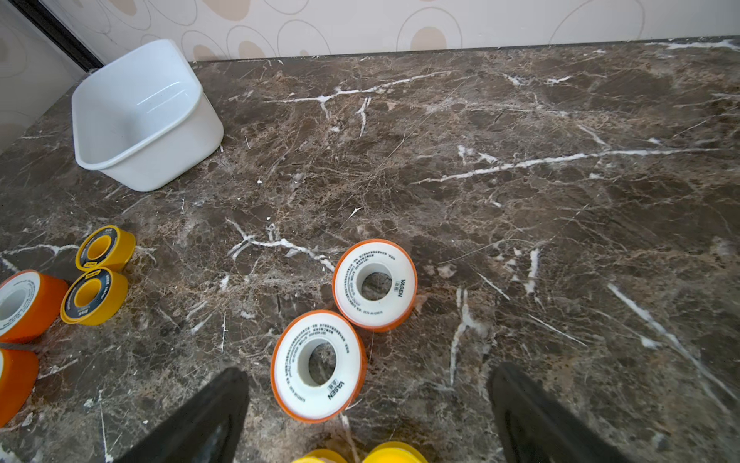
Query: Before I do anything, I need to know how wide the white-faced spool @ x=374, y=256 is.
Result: Approximately 7.1 cm.
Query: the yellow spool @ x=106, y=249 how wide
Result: Approximately 6.1 cm.
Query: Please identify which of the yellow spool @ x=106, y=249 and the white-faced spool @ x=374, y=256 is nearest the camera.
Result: The white-faced spool.
